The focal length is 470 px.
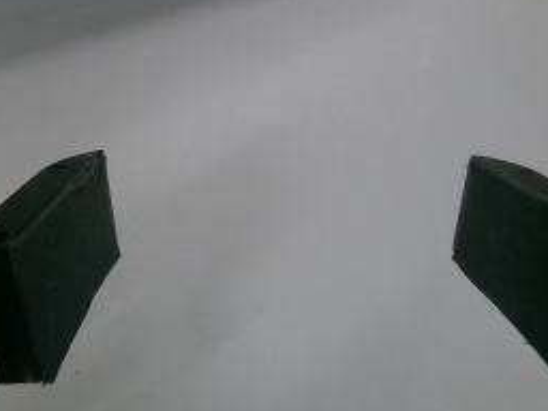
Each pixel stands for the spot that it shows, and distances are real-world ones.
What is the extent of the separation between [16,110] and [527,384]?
0.23m

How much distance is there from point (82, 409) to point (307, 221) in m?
0.10

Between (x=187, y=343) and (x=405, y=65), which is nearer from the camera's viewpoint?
(x=187, y=343)

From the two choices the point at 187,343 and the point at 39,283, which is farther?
the point at 187,343

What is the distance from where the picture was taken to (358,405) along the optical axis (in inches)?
6.65

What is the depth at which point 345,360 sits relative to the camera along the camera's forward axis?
6.86 inches

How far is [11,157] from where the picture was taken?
0.531ft

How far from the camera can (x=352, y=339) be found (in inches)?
7.03

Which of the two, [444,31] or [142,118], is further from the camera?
[444,31]

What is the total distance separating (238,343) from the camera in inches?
6.43

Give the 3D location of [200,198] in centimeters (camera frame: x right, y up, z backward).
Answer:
(-2.9, 0.3, -18.0)

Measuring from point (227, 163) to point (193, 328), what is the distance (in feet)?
0.22

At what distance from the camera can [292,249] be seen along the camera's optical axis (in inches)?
7.29

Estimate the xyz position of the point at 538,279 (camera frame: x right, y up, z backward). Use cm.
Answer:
(4.8, -1.3, -8.7)

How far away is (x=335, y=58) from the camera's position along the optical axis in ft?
0.78

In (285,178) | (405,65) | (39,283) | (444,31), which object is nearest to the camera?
(39,283)

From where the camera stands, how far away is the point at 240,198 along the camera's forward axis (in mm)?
186

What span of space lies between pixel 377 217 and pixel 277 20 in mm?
112

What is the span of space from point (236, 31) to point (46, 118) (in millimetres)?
99

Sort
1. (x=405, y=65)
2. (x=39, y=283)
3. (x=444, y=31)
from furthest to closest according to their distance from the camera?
(x=444, y=31) > (x=405, y=65) > (x=39, y=283)

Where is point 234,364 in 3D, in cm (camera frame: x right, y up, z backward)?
(-1.4, -5.5, -16.0)

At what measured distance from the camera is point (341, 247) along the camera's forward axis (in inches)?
7.61

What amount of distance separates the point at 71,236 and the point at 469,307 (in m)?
0.17
